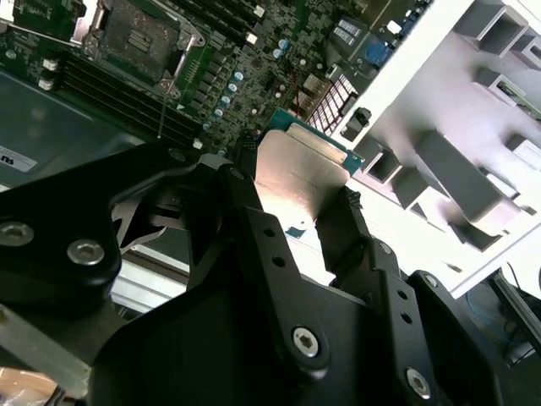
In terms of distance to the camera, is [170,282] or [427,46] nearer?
[427,46]

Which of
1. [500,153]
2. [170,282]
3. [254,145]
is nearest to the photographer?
[254,145]

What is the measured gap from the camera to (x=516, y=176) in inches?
15.13

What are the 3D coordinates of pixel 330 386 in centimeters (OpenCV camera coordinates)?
(1.2, 3.5, 6.4)

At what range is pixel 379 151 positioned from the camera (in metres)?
0.333

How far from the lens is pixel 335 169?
14.6 centimetres

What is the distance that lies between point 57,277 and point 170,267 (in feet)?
1.478

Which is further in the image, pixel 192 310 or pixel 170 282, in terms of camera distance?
pixel 170 282

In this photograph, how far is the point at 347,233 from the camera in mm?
133

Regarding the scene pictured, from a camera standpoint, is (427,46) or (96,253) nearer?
(96,253)

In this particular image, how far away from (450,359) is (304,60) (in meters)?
0.269

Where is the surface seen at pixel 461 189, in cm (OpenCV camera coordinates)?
(16.3, -1.0, 28.2)

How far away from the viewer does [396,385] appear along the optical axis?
65 mm

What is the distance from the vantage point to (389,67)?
16.9 cm

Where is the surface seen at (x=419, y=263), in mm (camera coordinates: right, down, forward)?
(213, 88, 471)

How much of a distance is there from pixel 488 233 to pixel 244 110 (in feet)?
0.782

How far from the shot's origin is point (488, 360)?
0.084 meters

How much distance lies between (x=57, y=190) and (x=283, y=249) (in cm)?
5.3

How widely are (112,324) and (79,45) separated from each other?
1.023 ft

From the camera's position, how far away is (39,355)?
0.060 meters

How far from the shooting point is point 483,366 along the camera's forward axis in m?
0.083

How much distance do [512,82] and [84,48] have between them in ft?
1.342

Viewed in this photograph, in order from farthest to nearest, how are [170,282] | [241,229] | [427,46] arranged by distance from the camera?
[170,282] > [427,46] > [241,229]
